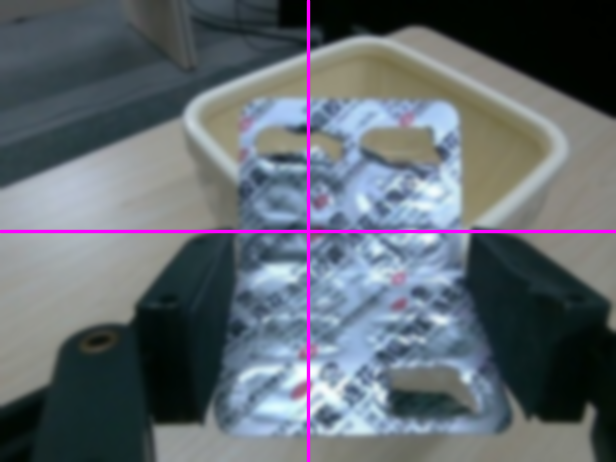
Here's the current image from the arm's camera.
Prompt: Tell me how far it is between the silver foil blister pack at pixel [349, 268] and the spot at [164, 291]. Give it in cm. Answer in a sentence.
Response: I'd say 4.5 centimeters.

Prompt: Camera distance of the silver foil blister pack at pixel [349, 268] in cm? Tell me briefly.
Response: 10.0 centimeters, roughly.

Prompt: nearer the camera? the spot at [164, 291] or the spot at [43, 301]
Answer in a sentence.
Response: The closer one is the spot at [164, 291].

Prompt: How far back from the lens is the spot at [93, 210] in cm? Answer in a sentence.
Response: The depth is 36.7 centimeters.

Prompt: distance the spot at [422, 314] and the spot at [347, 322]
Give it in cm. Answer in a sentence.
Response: My estimate is 1.7 centimeters.

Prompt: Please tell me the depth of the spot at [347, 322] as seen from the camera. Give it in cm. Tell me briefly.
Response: Roughly 9.3 centimeters.

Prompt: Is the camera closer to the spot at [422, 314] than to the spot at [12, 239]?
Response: Yes.

